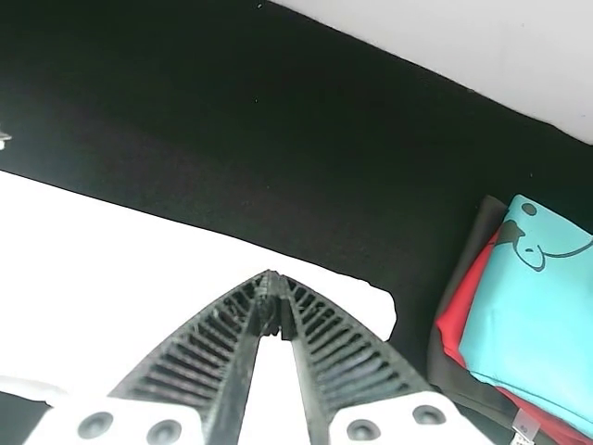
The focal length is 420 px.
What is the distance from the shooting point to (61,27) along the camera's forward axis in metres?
0.372

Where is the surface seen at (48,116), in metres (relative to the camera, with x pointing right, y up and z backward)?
(-0.198, 0.082, -0.345)

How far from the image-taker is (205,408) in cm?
8.0

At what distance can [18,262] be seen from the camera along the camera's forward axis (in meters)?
0.299

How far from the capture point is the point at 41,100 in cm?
34.9

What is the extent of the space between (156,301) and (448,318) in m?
0.207

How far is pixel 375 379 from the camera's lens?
0.088m

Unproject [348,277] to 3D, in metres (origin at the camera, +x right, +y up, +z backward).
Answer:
(0.044, -0.046, -0.320)

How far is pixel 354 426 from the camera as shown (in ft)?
0.246

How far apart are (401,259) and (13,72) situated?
35.7cm

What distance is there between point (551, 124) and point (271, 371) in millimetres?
319

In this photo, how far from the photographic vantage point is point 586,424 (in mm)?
249

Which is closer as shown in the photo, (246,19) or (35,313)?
(35,313)

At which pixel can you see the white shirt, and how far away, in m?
(112, 251), 0.310 m

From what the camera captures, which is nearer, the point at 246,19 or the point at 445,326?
the point at 445,326

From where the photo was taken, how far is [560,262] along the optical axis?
0.994 feet

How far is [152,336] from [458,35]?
32.6 cm
